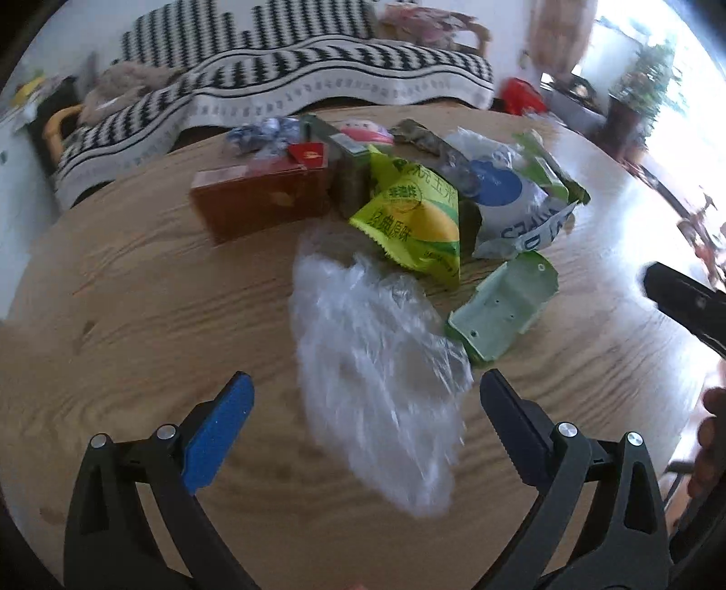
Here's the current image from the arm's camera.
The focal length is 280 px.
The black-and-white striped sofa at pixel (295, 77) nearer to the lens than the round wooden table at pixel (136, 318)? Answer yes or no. No.
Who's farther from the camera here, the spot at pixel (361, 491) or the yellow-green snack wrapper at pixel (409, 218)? The yellow-green snack wrapper at pixel (409, 218).
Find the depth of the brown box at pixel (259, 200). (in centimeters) ~16.8 centimetres.
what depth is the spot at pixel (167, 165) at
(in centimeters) ~27.5 centimetres.
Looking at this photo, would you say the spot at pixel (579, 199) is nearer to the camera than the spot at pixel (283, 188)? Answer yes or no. No.
